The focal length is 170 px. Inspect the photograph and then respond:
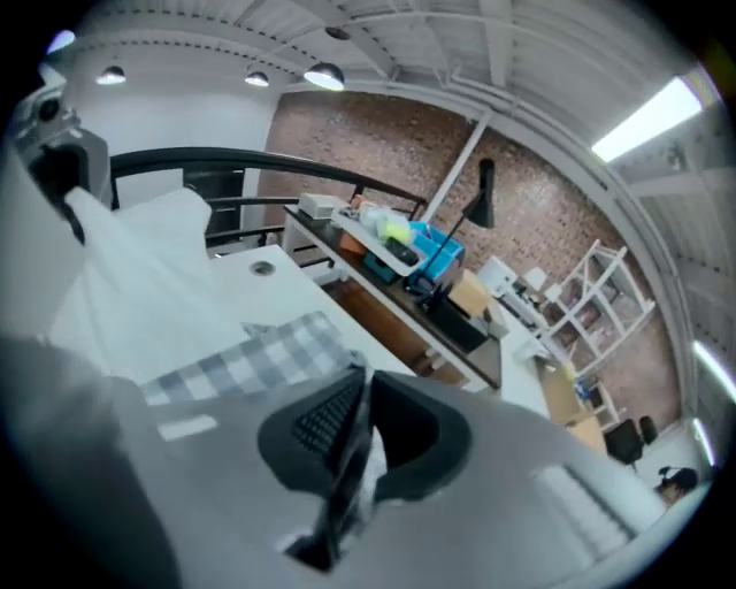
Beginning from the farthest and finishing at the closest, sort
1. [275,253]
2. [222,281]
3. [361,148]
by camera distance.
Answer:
1. [361,148]
2. [275,253]
3. [222,281]

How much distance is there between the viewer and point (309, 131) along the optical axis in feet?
10.464

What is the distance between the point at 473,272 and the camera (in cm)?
233.9

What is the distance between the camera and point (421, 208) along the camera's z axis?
2.494 meters

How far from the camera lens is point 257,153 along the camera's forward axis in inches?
21.54

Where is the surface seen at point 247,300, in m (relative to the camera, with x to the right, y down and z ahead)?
(-0.262, 0.029, 0.328)

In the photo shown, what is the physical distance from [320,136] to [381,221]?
13.575 feet

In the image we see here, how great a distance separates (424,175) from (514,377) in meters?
2.746

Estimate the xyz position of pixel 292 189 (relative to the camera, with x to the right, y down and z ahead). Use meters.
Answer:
(-2.047, -2.604, 4.039)

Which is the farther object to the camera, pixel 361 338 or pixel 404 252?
pixel 404 252

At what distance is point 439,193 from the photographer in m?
2.171

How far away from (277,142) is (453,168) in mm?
5103

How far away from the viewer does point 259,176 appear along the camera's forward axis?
479.4cm

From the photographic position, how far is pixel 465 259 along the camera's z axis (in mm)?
2360

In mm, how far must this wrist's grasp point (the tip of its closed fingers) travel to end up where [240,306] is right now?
330

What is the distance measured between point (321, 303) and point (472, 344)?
488mm

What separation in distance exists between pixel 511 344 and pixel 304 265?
1467 mm

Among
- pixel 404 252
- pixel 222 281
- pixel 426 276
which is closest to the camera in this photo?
pixel 222 281

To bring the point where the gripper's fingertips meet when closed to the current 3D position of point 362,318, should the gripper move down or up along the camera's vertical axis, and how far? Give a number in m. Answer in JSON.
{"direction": "down", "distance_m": 0.228}

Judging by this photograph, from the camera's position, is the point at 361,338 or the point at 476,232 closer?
the point at 361,338

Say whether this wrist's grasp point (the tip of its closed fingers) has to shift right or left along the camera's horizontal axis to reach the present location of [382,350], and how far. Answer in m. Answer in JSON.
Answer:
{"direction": "right", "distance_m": 0.036}

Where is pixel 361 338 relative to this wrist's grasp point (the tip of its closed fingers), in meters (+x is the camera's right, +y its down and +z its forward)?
(-0.011, 0.065, 0.279)

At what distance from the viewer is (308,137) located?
3.263 metres

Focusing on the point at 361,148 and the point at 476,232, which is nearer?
the point at 476,232

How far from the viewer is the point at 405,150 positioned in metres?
2.325

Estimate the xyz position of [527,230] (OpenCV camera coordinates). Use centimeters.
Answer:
(208.5, -74.9, 177.1)

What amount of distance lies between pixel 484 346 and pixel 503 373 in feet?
0.397
